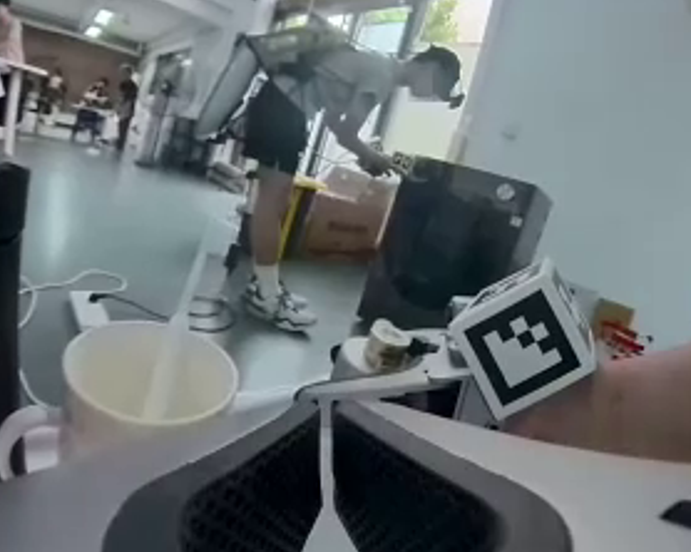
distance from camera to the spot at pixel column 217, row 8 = 4.7 m
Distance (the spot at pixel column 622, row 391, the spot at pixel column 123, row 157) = 5.6 m
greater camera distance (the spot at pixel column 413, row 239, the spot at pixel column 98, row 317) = the spot at pixel column 413, row 239
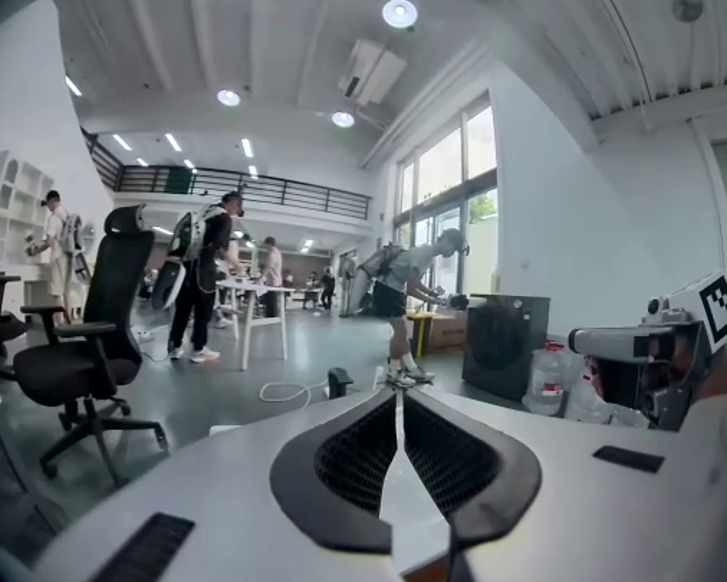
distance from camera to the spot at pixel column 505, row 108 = 2.1 m
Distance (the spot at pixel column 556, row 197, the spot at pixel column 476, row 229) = 1.5 m
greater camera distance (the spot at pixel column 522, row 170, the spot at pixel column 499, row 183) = the spot at pixel column 499, row 183
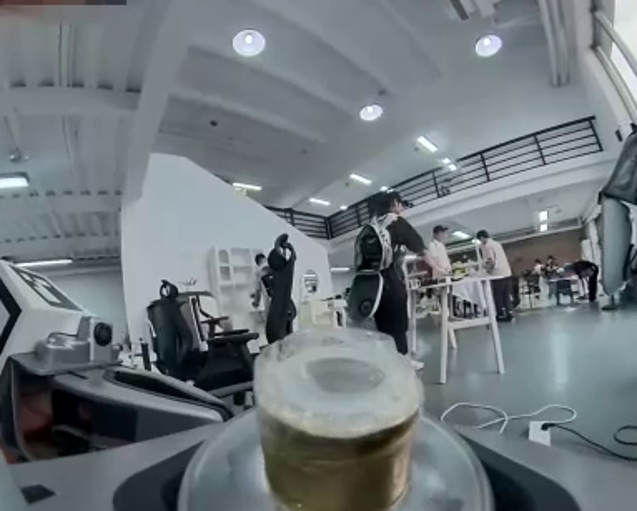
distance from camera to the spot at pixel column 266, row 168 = 8.8 m
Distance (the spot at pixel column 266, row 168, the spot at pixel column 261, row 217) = 4.3 m
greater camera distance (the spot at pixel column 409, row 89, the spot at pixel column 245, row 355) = the spot at pixel column 409, row 89
